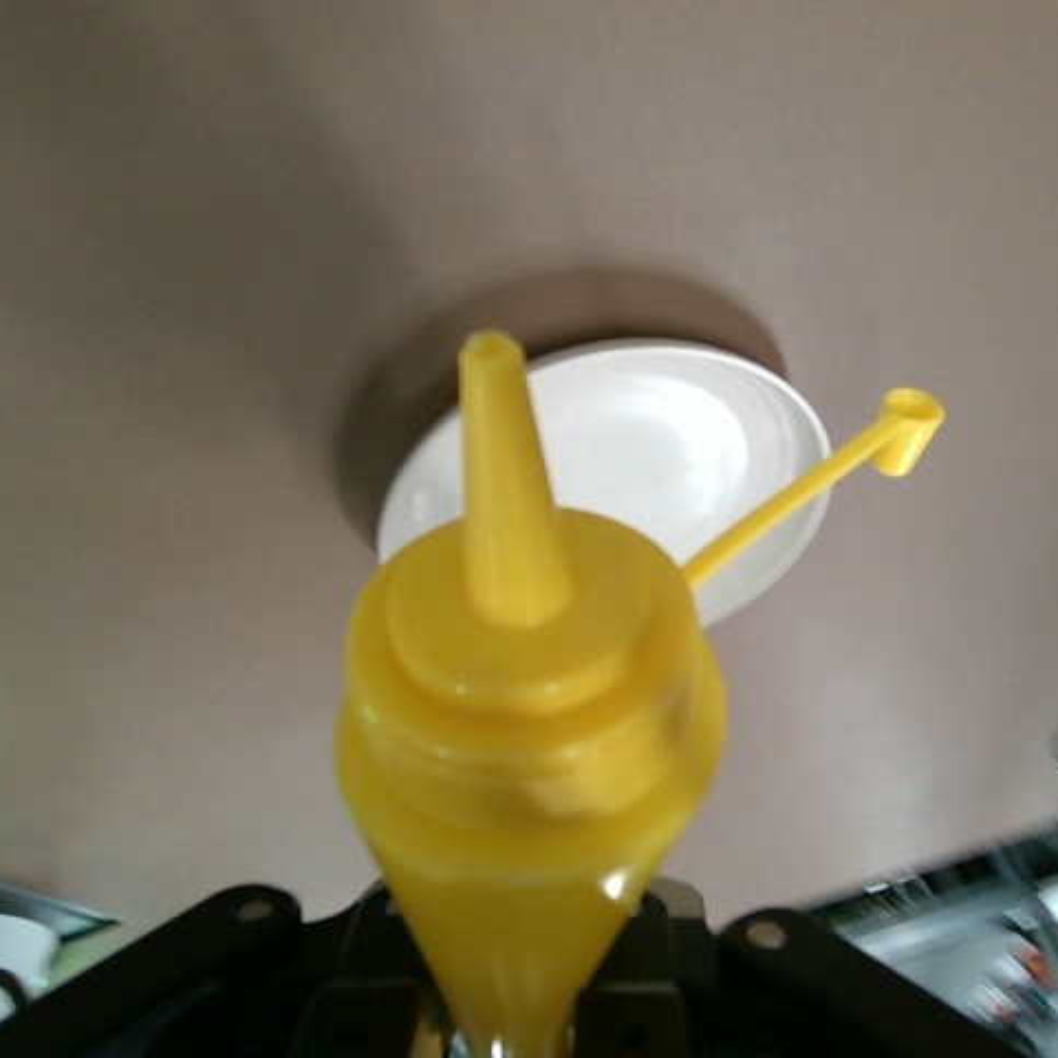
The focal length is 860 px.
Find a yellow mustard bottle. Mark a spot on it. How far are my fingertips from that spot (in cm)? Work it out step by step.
Where the fingertips would meet: at (563, 843), depth ~ 16.4 cm
Yellow mustard bottle: at (534, 717), depth ~ 8.3 cm
Ahead = object depth - fingertip depth = 8.3 - 16.4 = -8.1 cm
Right of the fingertips ~ 0.2 cm
Down from the fingertips ~ -4.2 cm
Total distance = sqrt(ahead**2 + right**2 + down**2) = sqrt((-8.1)**2 + 0.2**2 + (-4.2)**2) = 9.1 cm
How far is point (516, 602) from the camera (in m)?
0.09
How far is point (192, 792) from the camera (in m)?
0.51
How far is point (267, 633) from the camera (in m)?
0.41
